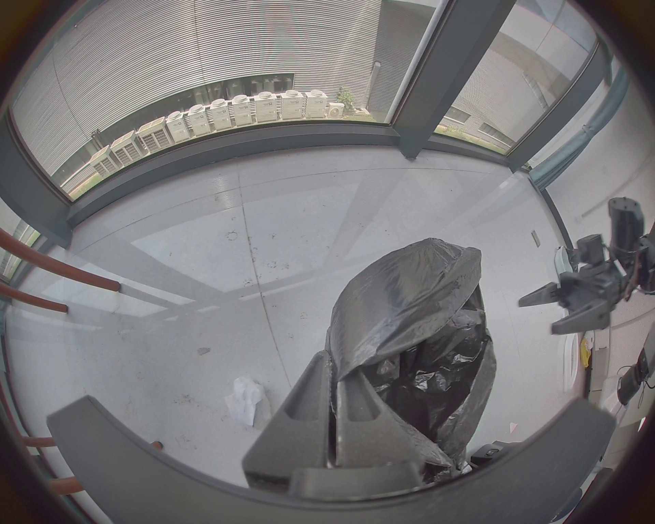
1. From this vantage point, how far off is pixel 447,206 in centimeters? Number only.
59.1
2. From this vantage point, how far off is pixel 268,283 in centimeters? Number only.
38.5
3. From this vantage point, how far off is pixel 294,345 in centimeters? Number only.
35.3
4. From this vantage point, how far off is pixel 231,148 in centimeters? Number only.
44.3
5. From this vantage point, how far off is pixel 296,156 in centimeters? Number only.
52.9
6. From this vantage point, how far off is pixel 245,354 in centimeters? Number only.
32.6
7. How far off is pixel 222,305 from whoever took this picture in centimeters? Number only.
34.9
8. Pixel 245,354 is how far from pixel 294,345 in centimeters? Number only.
10.8
